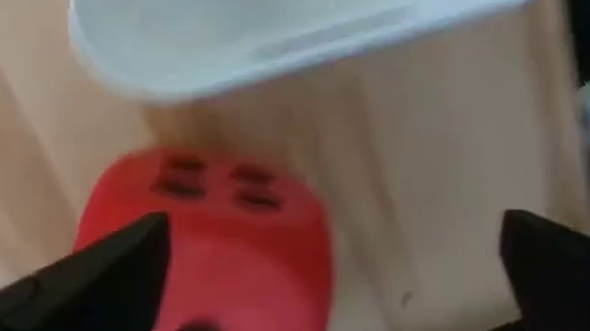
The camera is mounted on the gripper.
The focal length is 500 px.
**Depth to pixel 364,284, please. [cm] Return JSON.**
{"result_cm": 24.4}

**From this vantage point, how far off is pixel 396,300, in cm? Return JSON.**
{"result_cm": 24.9}

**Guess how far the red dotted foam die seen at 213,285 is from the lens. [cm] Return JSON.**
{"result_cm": 14.3}

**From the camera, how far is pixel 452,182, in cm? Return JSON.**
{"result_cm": 23.4}

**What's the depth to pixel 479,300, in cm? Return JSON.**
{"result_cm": 25.6}

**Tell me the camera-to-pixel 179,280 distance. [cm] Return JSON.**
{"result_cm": 14.1}

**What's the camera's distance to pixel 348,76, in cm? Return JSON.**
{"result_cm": 21.3}

